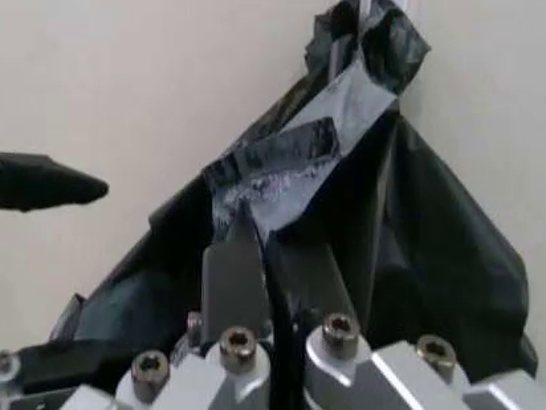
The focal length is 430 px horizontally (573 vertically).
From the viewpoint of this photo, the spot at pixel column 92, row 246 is 0.44 metres away.
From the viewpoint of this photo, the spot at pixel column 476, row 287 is 0.31 metres away.
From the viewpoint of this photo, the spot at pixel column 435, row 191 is 0.31 metres away.
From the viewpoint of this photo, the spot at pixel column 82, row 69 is 0.43 metres away.
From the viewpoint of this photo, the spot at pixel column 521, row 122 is 0.33 metres away.
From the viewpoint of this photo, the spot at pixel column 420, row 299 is 0.31 metres away.
